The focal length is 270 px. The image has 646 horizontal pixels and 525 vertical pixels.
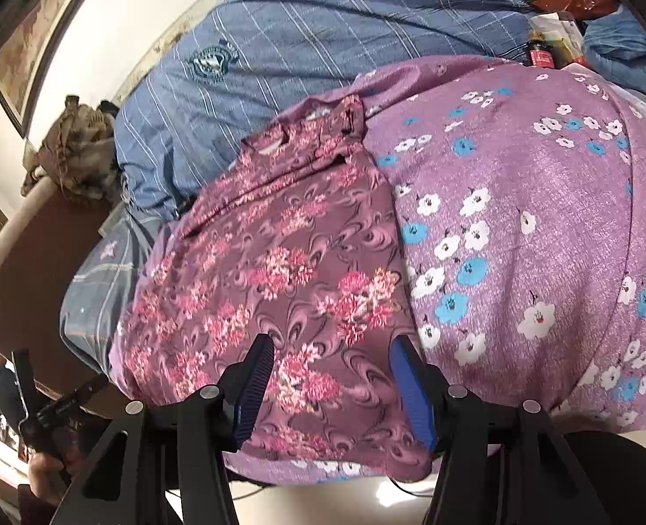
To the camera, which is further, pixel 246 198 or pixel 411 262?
pixel 246 198

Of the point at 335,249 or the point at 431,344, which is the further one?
the point at 335,249

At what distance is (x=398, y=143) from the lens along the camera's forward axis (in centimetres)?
29.0

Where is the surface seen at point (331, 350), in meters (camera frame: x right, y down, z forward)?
(0.006, 0.063, 0.186)

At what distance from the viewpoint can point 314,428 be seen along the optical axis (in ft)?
0.61

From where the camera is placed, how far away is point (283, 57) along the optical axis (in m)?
0.44

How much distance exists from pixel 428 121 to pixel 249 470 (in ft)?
1.63

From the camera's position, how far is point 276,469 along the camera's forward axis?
244 millimetres

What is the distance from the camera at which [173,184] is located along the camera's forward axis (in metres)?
0.66

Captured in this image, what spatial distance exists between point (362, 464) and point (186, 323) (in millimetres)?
263

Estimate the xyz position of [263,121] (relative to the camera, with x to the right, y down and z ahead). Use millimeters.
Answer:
(-133, -310, 526)

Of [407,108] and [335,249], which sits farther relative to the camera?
[407,108]

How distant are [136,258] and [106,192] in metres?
0.44

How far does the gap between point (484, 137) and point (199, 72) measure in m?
0.63

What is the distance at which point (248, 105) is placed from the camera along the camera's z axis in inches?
20.15

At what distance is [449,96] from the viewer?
0.995 feet

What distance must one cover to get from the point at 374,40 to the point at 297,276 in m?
0.47

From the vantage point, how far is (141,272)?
53.5cm

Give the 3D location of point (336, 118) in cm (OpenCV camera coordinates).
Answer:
(2.1, -22.8, 38.4)

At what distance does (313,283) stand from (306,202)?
0.395ft

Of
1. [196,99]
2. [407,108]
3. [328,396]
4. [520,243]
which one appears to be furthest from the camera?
[196,99]

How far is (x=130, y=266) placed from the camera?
1.835 feet

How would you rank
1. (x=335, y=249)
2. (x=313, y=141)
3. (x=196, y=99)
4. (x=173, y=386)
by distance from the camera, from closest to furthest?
(x=335, y=249)
(x=173, y=386)
(x=313, y=141)
(x=196, y=99)
